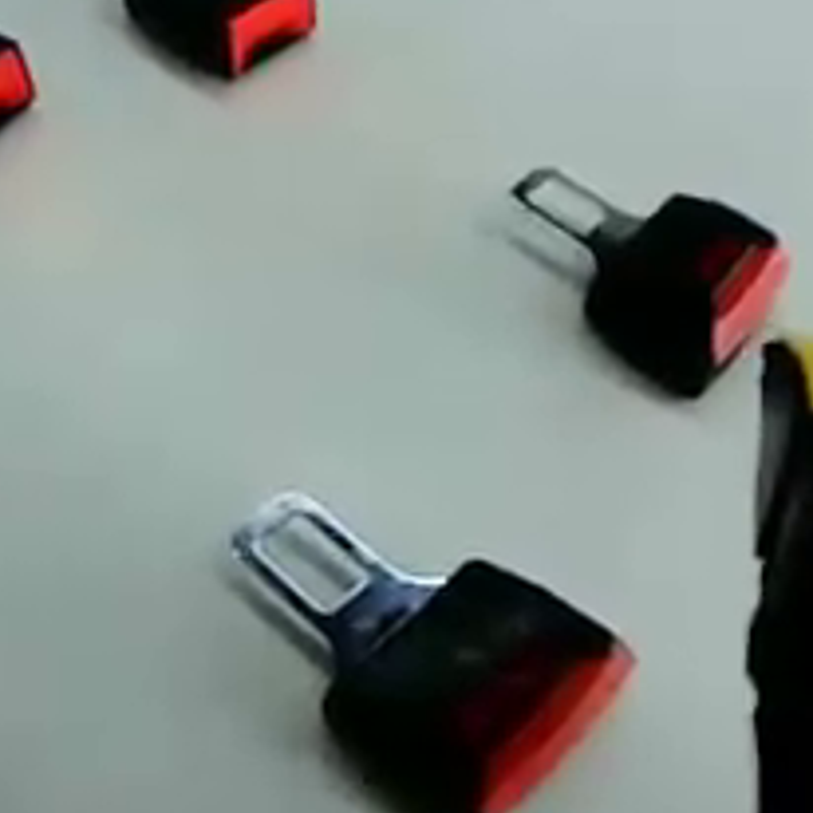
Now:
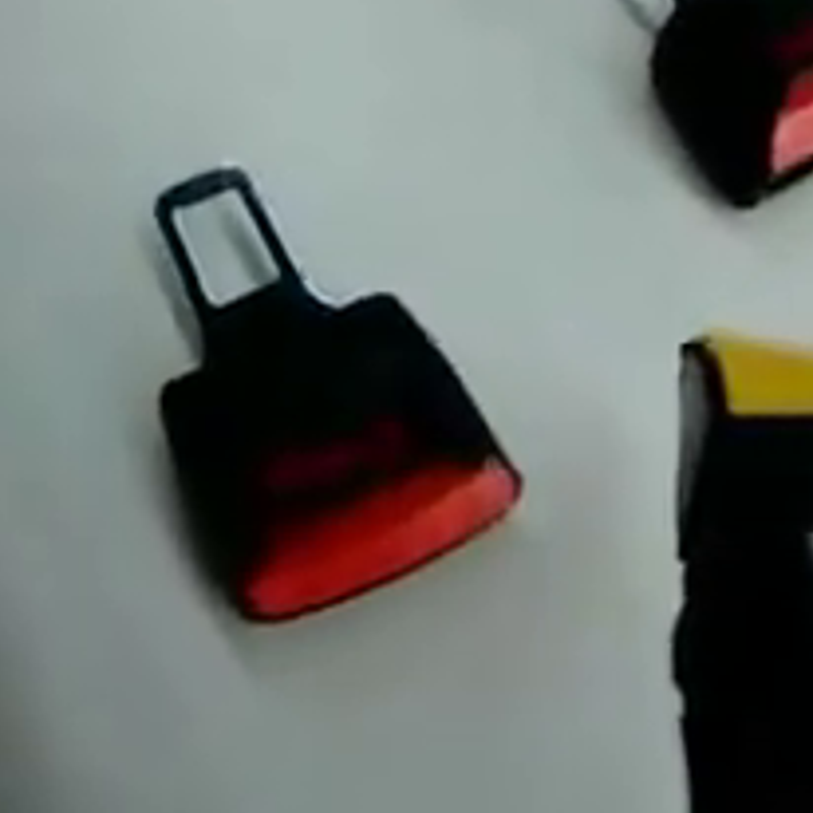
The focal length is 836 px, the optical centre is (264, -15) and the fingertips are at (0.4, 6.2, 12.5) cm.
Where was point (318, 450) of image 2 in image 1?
[489, 693]
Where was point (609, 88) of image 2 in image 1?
[554, 337]
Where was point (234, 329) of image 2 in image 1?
[353, 628]
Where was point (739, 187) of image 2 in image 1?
[689, 385]
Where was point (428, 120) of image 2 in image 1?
[419, 405]
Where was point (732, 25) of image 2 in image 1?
[656, 263]
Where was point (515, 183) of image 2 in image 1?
[510, 437]
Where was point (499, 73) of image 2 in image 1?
[460, 349]
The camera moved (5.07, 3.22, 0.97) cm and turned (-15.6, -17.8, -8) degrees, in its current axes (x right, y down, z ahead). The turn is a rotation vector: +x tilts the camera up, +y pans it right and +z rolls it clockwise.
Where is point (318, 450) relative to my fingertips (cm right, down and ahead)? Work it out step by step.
Match in image 1: (489, 693)
Lens distortion: too large to triangulate
Estimated depth ≈ 11.0 cm
Right of the camera ≈ 0.8 cm
Down from the camera ≈ 6.9 cm
Offset = (right, down, depth) - fingertips = (0.8, 6.9, 11.0) - (0.4, 6.2, 12.5) = (0.4, 0.7, -1.5) cm
Is that point where the fingertips would close? yes
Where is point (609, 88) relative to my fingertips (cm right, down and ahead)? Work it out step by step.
Match in image 1: (554, 337)
Lens distortion: noticeable, but triangulation still works here
Without the rotation = (554, 337) rotated by (15.6, 17.8, 8) degrees = (805, 182)
Parallax in x = 805 - 609 = 196 px
Pixels from centre = 805 - 264 = 541 px
Depth = (focal length * move right - pixels from centre * move ahead) / parallax = (836 * 5.07 - 541 * 0.97) / 196 = (4238.52 - 524.77) / 196 = 3713.75 / 196 = 18.9 cm
Right of the camera ≈ 8.4 cm
Down from the camera ≈ 2.5 cm
Offset = (right, down, depth) - fingertips = (8.4, 2.5, 18.9) - (0.4, 6.2, 12.5) = (8.0, -3.7, 6.4) cm
Is that point where the fingertips would close? no
